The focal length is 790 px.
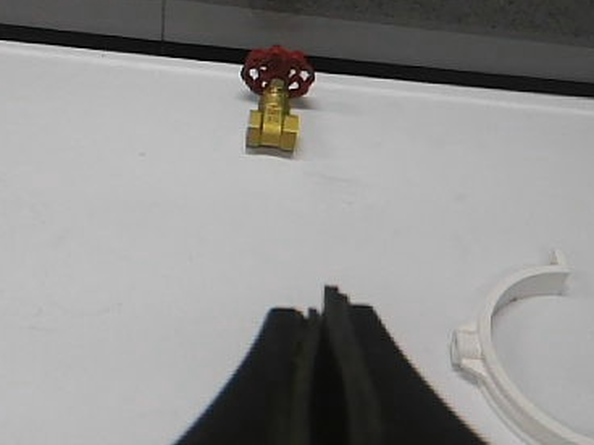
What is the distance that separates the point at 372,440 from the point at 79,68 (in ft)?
1.780

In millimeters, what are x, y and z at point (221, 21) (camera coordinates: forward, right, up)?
(588, -56, 151)

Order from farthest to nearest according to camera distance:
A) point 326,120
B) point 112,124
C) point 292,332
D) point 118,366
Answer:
point 326,120
point 112,124
point 118,366
point 292,332

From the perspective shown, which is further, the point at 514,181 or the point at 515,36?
the point at 515,36

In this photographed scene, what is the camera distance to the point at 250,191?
0.511 m

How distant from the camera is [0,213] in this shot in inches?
18.48

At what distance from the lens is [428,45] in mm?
605

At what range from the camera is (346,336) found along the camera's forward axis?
0.111m

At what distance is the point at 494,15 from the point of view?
22.67 inches

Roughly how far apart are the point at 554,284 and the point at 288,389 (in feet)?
1.336

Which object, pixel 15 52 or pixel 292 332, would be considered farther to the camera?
pixel 15 52

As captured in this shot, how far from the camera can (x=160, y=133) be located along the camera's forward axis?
0.541 m

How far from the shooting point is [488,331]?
16.83 inches

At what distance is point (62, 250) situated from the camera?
45.4 cm

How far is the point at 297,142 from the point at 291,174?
3.4 cm

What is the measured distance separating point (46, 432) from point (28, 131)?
22.4 centimetres

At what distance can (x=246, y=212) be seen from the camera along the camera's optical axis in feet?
1.626

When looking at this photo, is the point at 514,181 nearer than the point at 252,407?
No

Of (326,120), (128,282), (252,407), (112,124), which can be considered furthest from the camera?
(326,120)

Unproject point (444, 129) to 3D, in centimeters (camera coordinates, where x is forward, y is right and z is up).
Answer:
(58.2, 11.0, 6.9)

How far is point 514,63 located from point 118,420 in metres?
0.409

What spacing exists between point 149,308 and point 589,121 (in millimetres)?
379

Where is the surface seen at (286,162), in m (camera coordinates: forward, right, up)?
(0.535, -0.007, 0.041)
